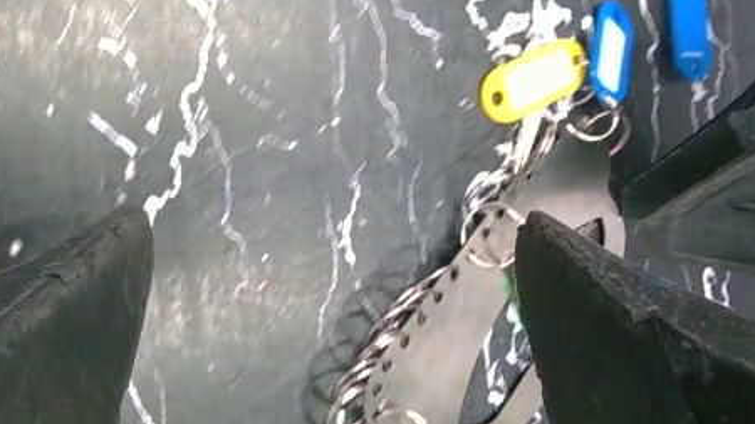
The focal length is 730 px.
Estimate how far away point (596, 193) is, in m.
0.306
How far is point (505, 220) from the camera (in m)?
0.283
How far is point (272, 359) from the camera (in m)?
0.238
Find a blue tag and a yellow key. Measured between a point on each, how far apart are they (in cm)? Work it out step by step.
Blue tag: at (609, 51), depth: about 29.8 cm
Yellow key: at (531, 81), depth: about 28.5 cm
Difference across the image: about 3.8 cm
Depth difference = 29.8 - 28.5 = 1.3 cm
Straight-line distance = sqrt(difference across the image^2 + depth difference^2) = sqrt(3.8^2 + 1.3^2) = 4.0 cm
